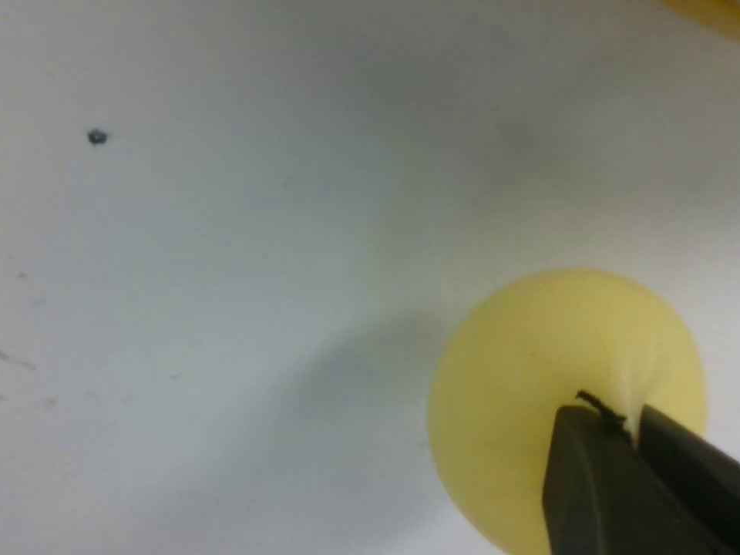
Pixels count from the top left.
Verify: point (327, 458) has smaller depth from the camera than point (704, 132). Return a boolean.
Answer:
False
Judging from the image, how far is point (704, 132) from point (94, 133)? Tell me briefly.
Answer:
About 5.1 inches, straight-line.
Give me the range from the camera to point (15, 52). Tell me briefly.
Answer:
5.7 inches, roughly.
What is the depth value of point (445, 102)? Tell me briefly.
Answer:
About 5.9 inches from the camera.
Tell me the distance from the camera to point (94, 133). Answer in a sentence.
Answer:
The camera is 5.9 inches from point (94, 133).
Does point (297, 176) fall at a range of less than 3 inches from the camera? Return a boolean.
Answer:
False
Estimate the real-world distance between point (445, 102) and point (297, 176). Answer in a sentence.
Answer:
I get 1.4 inches.
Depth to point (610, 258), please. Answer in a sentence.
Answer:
The camera is 6.3 inches from point (610, 258).
